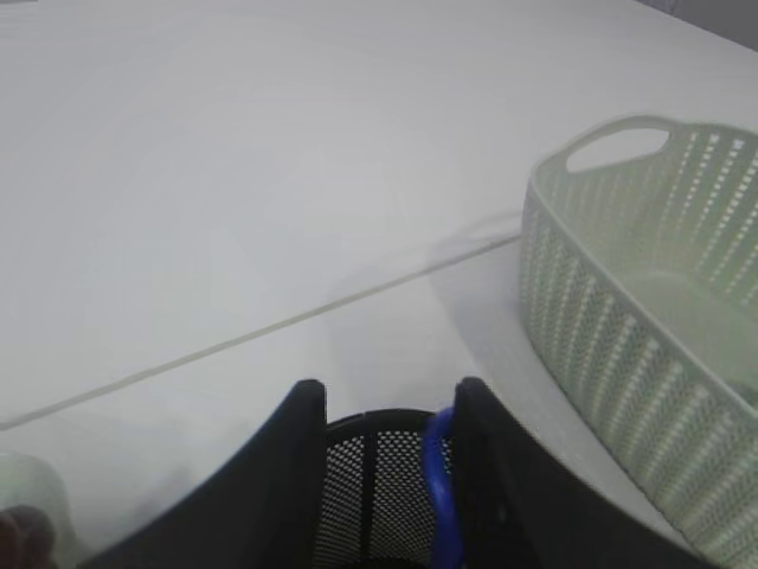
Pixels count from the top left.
Distance from the claw tips to the pale green basket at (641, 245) is estimated at 28 cm.
